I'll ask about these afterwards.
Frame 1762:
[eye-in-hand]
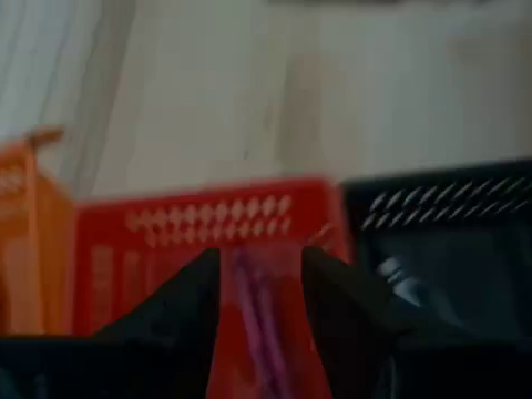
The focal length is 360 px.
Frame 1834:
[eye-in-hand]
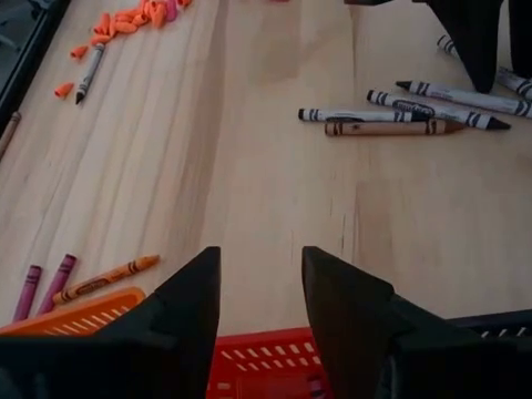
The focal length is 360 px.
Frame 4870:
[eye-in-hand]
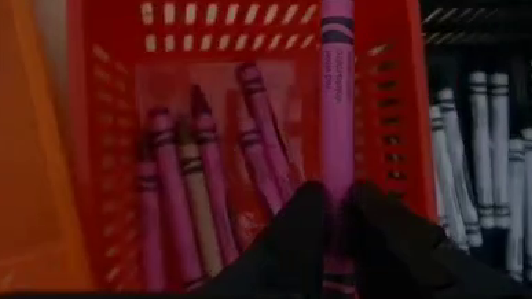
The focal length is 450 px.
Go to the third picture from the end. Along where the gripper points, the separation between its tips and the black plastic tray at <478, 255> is 2.4 inches.
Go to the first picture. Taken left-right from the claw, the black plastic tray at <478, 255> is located 4.3 inches to the right.
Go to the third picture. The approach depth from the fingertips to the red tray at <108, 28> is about 2.0 inches.
